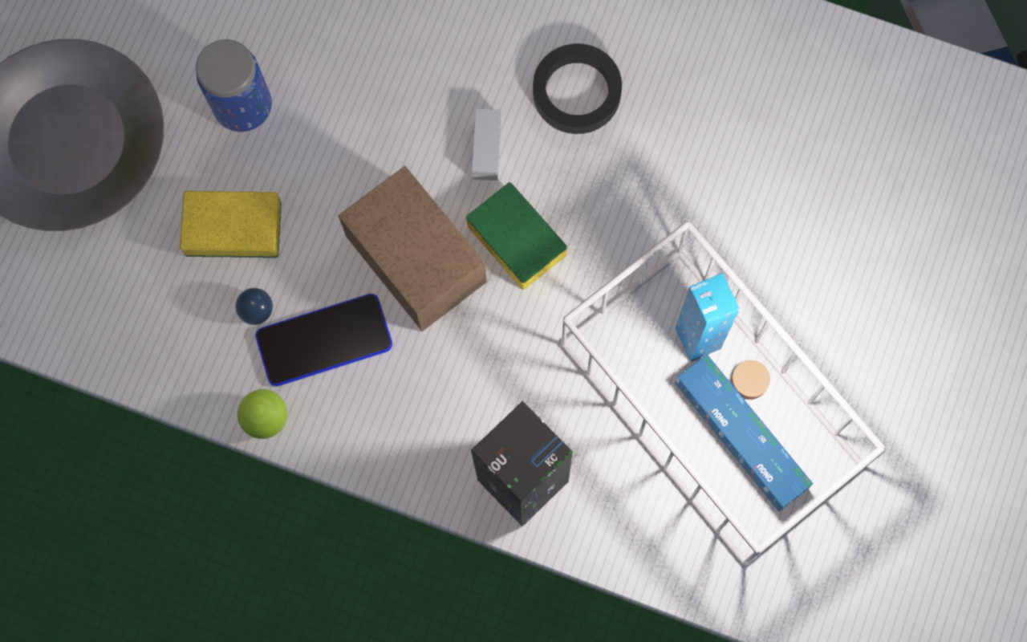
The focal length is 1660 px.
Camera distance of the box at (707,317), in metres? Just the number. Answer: 1.74
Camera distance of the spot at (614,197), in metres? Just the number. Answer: 1.97
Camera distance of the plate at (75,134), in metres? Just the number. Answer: 2.00
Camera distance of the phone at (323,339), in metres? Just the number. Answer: 1.93
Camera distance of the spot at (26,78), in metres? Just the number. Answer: 2.01
